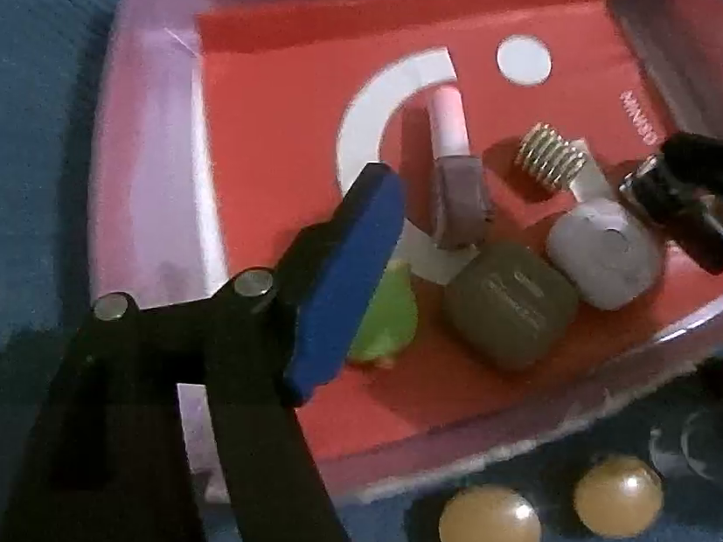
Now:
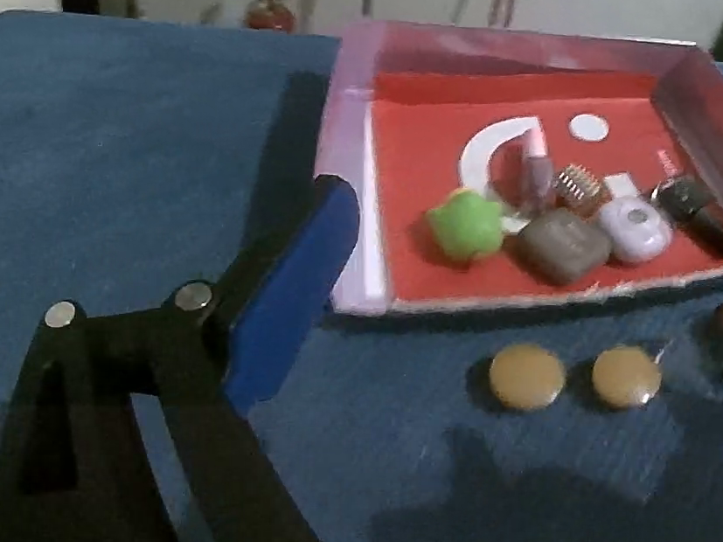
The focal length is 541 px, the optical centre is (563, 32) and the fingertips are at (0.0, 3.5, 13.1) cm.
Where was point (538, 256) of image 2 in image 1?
[476, 334]
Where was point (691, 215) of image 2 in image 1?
[680, 214]
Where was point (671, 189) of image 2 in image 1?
[651, 175]
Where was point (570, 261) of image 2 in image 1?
[524, 340]
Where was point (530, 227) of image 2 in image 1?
[456, 287]
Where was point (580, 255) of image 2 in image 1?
[537, 328]
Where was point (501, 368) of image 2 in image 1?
[455, 529]
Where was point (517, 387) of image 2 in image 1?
out of view
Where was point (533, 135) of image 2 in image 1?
[445, 95]
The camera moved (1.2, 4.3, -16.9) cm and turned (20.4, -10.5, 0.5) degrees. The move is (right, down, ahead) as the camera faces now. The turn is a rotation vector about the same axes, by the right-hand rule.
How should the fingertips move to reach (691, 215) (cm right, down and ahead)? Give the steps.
Match in image 1: (680, 214)
Lens distortion: small
Corrected for the turn = (680, 214) rotated by (-20.4, 10.5, -0.5) degrees = (835, 493)
Parallax in y = 493 - 215 = 278 px
Pixels from centre = 493 - 32 = 461 px
Depth = (focal length * move down - pixels from centre * move ahead) / parallax = (541 * 4.3 - 461 * (-16.9)) / 278 = (2326.3 - (-7790.9)) / 278 = 10117.2 / 278 = 36.4 cm
Right of the camera ~ 9.1 cm
Down from the camera ~ 13.1 cm
From the fingertips = (right, down, depth) - fingertips = (9.1, 13.1, 36.4) - (0.0, 3.5, 13.1) = (9.1, 9.6, 23.3) cm
Between the fingers? no
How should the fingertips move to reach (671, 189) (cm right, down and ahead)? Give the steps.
Match in image 1: (651, 175)
Lens distortion: small
Corrected for the turn = (651, 175) rotated by (-20.4, 10.5, -0.5) degrees = (789, 429)
Parallax in y = 429 - 189 = 240 px
Pixels from centre = 429 - 32 = 397 px
Depth = (focal length * move down - pixels from centre * move ahead) / parallax = (541 * 4.3 - 397 * (-16.9)) / 240 = (2326.3 - (-6709.3)) / 240 = 9035.6 / 240 = 37.6 cm
Right of the camera ~ 7.9 cm
Down from the camera ~ 11.4 cm
From the fingertips = (right, down, depth) - fingertips = (7.9, 11.4, 37.6) - (0.0, 3.5, 13.1) = (7.9, 7.9, 24.5) cm
Between the fingers? no
